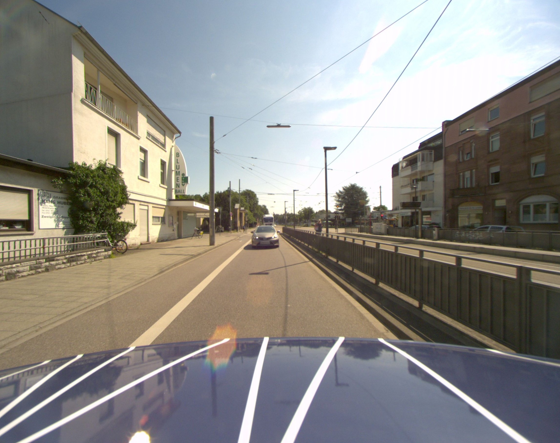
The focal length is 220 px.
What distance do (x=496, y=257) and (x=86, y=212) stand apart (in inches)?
770

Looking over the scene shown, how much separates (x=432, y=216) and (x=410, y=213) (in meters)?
2.92

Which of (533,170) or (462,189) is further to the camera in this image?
(462,189)

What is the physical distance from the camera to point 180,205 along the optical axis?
18.1 meters

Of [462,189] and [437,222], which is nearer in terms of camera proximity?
[462,189]

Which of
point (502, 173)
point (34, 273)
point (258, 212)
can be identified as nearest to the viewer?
point (34, 273)

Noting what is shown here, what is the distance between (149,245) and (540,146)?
1289 inches

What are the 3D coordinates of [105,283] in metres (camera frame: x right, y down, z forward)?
(-4.92, 1.74, 5.92)

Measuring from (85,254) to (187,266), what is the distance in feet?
11.7

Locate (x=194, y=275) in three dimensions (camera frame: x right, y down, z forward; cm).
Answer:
(-292, 181, 727)

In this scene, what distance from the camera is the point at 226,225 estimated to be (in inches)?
1498

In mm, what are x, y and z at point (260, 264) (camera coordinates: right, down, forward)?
(-854, 1766, 8970)

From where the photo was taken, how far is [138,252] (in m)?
12.0

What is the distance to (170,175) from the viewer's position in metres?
19.0

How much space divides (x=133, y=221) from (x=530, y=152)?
3295 cm

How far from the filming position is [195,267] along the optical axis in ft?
28.7

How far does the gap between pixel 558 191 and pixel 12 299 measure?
32.1 metres

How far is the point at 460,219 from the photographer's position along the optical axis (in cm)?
2783

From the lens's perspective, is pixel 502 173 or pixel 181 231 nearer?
pixel 181 231

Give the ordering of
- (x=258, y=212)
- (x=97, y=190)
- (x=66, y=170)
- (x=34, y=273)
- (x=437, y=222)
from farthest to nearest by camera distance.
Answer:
(x=258, y=212)
(x=437, y=222)
(x=97, y=190)
(x=66, y=170)
(x=34, y=273)

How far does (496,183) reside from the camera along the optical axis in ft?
85.3

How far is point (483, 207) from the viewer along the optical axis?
2579 cm

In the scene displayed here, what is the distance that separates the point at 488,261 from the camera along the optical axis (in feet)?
35.1
